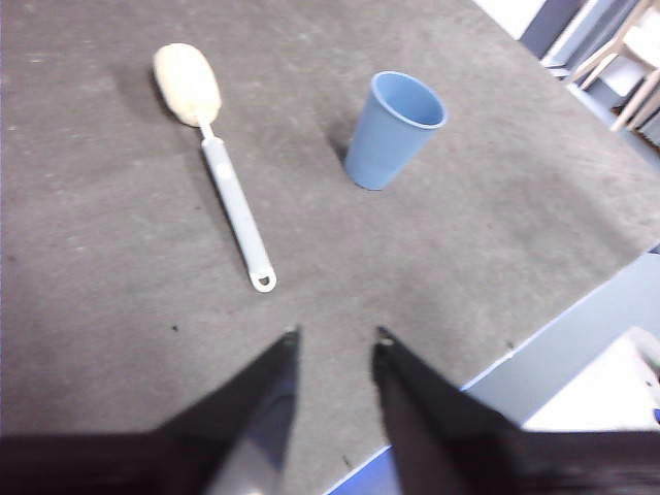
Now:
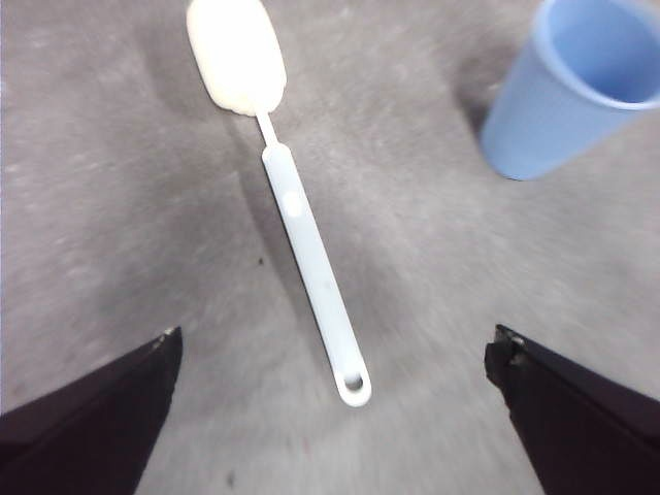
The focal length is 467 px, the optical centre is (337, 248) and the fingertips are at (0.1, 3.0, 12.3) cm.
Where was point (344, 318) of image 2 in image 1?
[258, 240]
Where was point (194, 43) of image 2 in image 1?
[158, 73]
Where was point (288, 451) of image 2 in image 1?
[217, 315]
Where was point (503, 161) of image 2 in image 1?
[359, 174]
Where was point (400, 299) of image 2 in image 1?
[294, 241]
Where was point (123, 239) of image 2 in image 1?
[97, 180]
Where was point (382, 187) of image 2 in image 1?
[281, 179]
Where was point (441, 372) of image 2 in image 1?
[321, 283]
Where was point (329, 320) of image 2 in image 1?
[247, 240]
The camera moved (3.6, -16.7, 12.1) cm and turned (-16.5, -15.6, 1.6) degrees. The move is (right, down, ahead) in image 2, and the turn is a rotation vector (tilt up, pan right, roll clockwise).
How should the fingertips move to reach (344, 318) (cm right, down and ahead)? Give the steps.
Match in image 1: (258, 240)
Lens distortion: small
Without the rotation = (258, 240) rotated by (16.5, 15.6, -1.6) degrees = (384, 101)
Parallax in y = 101 - 318 = -217 px
Pixels from centre = 101 - 248 = -147 px
Depth = (focal length * move down - pixels from centre * move ahead) / parallax = (467 * (-16.7) - (-147) * 12.1) / (-217) = (-7798.9 - (-1778.7)) / (-217) = -6020.2 / (-217) = 27.7 cm
Right of the camera = (x - centre x) * depth / focal length = (344 - 337) * 27.7 / 467 = 0.4 cm
Down from the camera = (y - centre y) * depth / focal length = (318 - 248) * 27.7 / 467 = 4.2 cm
From the fingertips = (right, down, depth) - fingertips = (0.4, 4.2, 27.7) - (0.1, 3.0, 12.3) = (0.3, 1.2, 15.4) cm
Would the fingertips close on that exact spot? no
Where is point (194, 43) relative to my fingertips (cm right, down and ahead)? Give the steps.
Match in image 1: (158, 73)
Lens distortion: small
Without the rotation = (158, 73) rotated by (16.5, 15.6, -1.6) degrees = (270, -80)
Parallax in y = -80 - 43 = -123 px
Pixels from centre = -80 - 248 = -328 px
Depth = (focal length * move down - pixels from centre * move ahead) / parallax = (467 * (-16.7) - (-328) * 12.1) / (-123) = (-7798.9 - (-3968.8)) / (-123) = -3830.1 / (-123) = 31.1 cm
Right of the camera: about -9.5 cm
Down from the camera: about -13.5 cm
From the fingertips = (right, down, depth) - fingertips = (-9.5, -13.5, 31.1) - (0.1, 3.0, 12.3) = (-9.6, -16.5, 18.8) cm
Would the fingertips close on that exact spot? no
